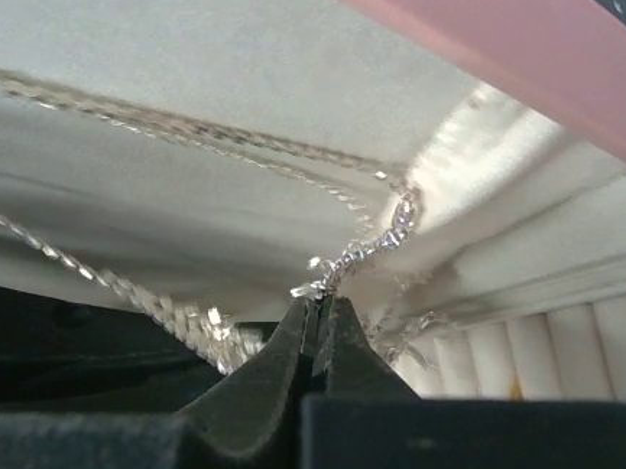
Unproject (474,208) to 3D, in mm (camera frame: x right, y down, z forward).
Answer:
(36, -6, 138)

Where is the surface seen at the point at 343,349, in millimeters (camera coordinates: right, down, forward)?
(5, 19, 102)

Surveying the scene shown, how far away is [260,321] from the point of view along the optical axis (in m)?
0.236

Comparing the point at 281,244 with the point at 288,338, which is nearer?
the point at 288,338

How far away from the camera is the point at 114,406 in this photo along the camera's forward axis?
0.169 m

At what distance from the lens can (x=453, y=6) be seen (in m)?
0.076

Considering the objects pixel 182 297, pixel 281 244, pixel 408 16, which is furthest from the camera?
pixel 182 297

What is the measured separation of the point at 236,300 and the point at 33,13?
0.140 m

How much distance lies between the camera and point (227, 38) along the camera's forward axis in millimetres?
103

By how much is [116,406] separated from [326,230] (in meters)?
0.072

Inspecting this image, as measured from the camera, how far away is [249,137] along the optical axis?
0.414ft

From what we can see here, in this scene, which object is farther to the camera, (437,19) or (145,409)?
(145,409)

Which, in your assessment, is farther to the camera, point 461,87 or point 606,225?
point 606,225

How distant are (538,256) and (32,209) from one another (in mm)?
127

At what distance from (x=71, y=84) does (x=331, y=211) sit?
0.228 ft

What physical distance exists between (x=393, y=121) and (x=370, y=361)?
0.049 metres

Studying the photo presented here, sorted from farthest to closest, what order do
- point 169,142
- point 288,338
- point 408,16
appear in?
point 169,142, point 288,338, point 408,16

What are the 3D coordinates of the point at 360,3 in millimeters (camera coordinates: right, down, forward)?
(5, -25, 68)

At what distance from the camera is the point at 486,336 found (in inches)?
7.12

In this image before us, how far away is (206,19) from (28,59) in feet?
0.107

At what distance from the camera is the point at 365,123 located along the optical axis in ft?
0.404

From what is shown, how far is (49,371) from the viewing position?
161 millimetres

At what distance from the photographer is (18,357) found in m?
0.154
